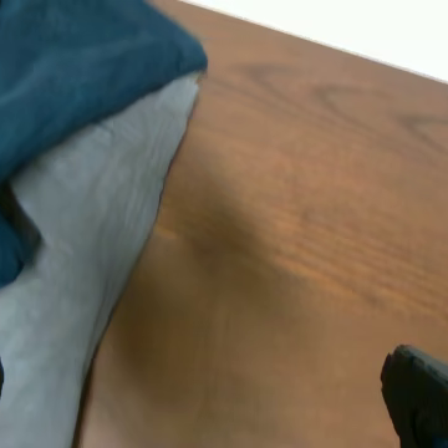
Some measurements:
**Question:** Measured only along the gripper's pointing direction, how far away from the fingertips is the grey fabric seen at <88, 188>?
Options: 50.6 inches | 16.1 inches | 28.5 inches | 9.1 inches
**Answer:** 9.1 inches

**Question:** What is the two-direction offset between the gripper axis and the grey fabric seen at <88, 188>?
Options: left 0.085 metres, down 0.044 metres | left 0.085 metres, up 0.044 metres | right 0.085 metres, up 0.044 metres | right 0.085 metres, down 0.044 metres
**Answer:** left 0.085 metres, down 0.044 metres

